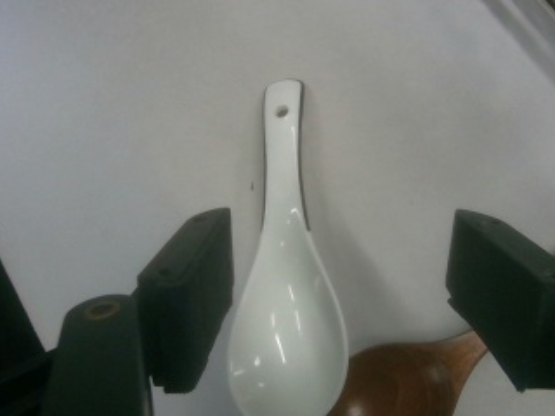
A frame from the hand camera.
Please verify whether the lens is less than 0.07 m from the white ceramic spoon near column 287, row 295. No.
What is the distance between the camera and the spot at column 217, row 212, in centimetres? Around 9.6 cm.
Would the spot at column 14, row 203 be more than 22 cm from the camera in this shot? No.
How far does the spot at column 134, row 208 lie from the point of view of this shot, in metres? Around 0.162 m.
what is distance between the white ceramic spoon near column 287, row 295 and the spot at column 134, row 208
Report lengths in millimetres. Around 75 mm.
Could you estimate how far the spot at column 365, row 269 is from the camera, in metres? Around 0.150 m.
